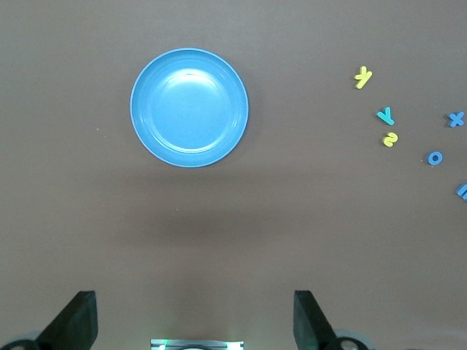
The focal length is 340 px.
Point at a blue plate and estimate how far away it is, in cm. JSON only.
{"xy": [189, 98], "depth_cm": 57.1}
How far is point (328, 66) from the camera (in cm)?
56.5
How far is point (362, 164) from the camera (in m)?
0.607
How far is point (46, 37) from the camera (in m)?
0.553
